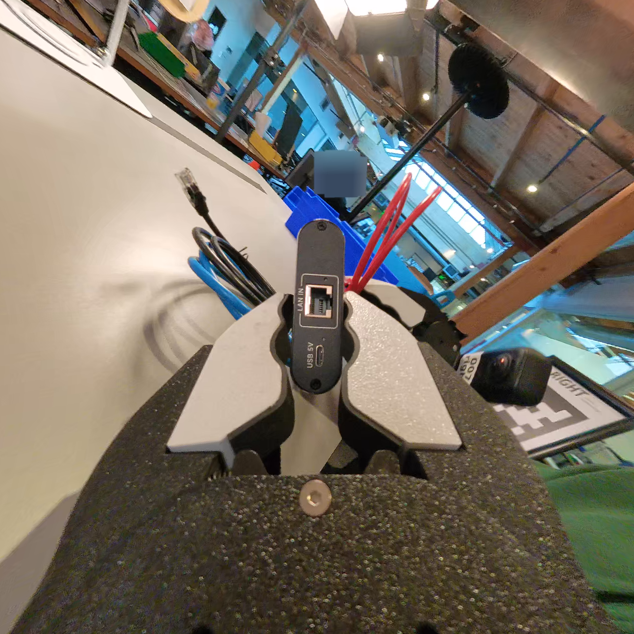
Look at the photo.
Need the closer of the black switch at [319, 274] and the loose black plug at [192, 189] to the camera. black switch
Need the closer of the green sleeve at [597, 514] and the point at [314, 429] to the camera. point at [314, 429]
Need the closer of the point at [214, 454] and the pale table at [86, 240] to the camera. point at [214, 454]
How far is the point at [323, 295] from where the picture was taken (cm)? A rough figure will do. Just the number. 12
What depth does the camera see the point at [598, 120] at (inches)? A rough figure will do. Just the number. 112
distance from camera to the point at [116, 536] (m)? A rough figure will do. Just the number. 0.05
